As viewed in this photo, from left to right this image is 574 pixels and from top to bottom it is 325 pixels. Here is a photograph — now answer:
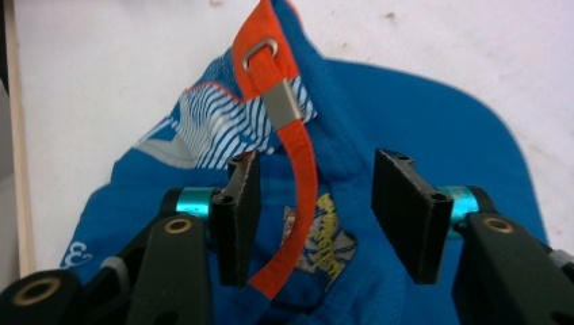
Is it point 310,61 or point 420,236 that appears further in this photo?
point 310,61

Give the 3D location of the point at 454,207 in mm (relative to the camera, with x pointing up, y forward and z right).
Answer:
(-12, 79, 45)

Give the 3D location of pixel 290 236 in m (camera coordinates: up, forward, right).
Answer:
(-0.038, 0.151, 0.002)

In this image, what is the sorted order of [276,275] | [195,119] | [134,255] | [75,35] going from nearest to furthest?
1. [134,255]
2. [276,275]
3. [195,119]
4. [75,35]

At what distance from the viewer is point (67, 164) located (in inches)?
6.93

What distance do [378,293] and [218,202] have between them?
3.93 inches

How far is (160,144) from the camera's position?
0.18 metres

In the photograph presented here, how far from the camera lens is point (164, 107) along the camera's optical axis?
7.58 inches

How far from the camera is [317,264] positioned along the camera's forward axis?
0.16 meters

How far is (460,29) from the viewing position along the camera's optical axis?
21.4 centimetres

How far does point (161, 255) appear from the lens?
6.1 centimetres

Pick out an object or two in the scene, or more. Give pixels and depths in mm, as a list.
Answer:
- orange strap (298,178): 156 mm

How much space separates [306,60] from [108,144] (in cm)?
13.1

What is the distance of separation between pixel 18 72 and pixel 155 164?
13.3 centimetres

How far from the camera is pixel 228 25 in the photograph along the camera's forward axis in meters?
0.23

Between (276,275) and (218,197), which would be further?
(276,275)

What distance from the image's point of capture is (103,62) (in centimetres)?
21.0

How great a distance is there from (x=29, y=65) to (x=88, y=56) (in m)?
0.04
